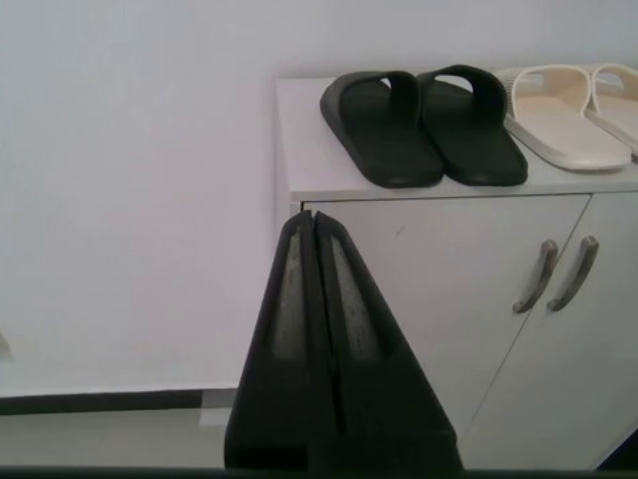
The depth at the black slippers near (x=425, y=123) is 34 cm.
Looking through the camera, the surface at (x=581, y=422) is about 54 cm away.
The surface at (x=254, y=237) sits 57 cm from the camera.
Judging by eye, the surface at (x=140, y=169) is 49 cm from the camera.
Relative to the camera, the surface at (x=96, y=286) sits at a depth of 59 cm.
The straight-line distance between the black slippers near (x=425, y=123) and the surface at (x=556, y=101) is 14 cm.
